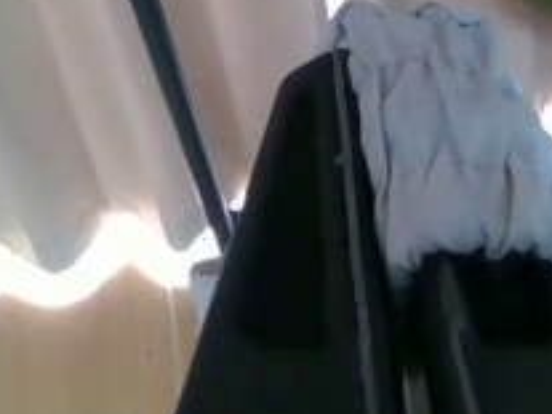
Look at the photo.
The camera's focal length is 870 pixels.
How far into the scene is the spot at [4, 198], counting from the camera? Measure in millimeters.

Approx. 1049 millimeters

How far back from the lens is the spot at [57, 148]? Measure in millimeters.

Approx. 1017 millimeters

From this vantage point, how far off is the spot at [52, 401]? Measure in millimeters.

Approx. 1106 millimeters

I need to know: is the spot at [310, 233] nearer the camera than the spot at [54, 196] is? (Y/N)

Y

